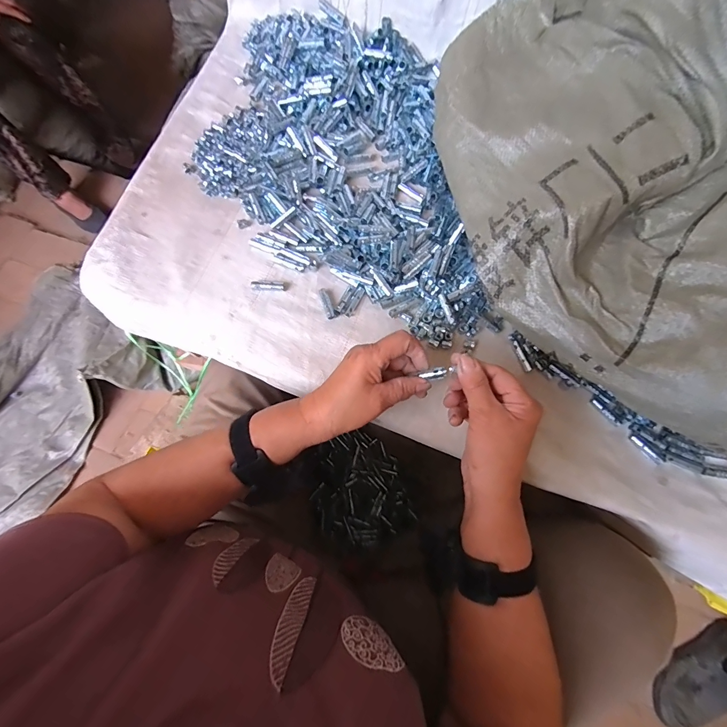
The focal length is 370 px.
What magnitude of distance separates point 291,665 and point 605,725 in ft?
3.365

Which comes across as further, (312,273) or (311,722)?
(312,273)

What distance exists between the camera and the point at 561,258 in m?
0.373

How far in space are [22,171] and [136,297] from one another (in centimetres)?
85.2

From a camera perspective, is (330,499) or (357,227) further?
(330,499)

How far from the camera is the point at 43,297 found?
0.882 m

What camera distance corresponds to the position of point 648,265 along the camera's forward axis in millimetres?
361

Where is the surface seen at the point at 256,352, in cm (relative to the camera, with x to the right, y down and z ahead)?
(-13.2, -1.4, 45.5)

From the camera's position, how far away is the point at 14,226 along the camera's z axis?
1025 millimetres

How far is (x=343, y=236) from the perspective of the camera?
0.483 meters

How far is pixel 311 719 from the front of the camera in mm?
242

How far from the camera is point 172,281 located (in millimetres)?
473

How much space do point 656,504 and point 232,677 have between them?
1.431 ft

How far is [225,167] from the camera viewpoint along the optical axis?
0.514 m

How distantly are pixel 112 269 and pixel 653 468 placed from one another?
0.699 meters

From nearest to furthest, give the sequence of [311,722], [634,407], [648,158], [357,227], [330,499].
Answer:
[311,722] < [648,158] < [634,407] < [357,227] < [330,499]

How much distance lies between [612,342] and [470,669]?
0.326 meters

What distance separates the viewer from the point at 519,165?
0.400 metres

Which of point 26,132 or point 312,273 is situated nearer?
point 312,273

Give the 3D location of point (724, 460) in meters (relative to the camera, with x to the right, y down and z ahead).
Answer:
(0.412, 0.111, 0.420)

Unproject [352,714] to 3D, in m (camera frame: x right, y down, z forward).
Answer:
(-0.008, 0.241, 0.253)

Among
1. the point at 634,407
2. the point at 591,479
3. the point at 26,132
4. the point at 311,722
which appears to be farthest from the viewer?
the point at 26,132

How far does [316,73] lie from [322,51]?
28mm
